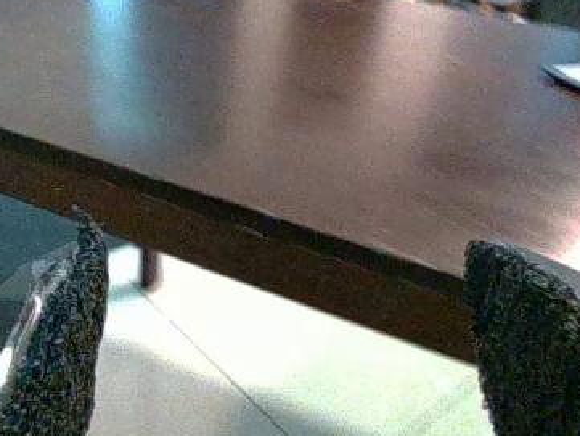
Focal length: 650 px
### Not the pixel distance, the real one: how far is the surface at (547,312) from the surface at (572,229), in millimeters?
290 millimeters.

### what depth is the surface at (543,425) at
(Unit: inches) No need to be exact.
4 inches.

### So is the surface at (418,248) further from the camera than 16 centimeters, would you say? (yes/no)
Yes.

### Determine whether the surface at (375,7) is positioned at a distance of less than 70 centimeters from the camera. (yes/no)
No.

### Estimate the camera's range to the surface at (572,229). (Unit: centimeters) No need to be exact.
36 centimeters.

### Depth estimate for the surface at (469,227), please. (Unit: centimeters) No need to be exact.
34 centimeters.

